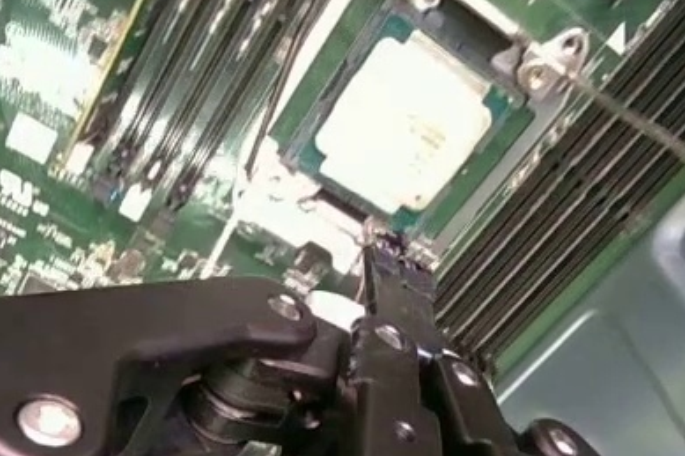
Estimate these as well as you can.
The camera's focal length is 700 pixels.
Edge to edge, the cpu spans 0.042 metres.
